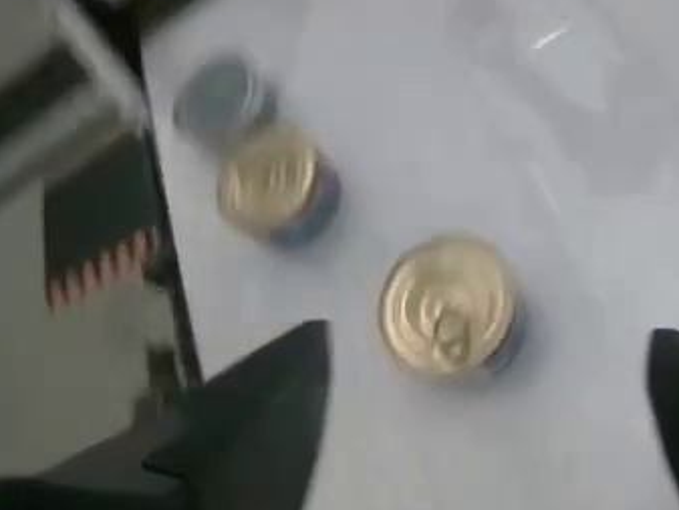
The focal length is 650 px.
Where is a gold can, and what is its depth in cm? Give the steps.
Location: (448, 307)
Endpoints: (449, 236), (449, 377)
Size in pixels = 377 - 236 = 141 px
Physical size ≈ 8.7 cm
Depth = focal length * physical size / size in pixels = 650 * 8.7 / 141 = 40.1 cm
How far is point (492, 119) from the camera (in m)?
0.477
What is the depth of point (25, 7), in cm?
258.7
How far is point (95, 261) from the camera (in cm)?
187.5
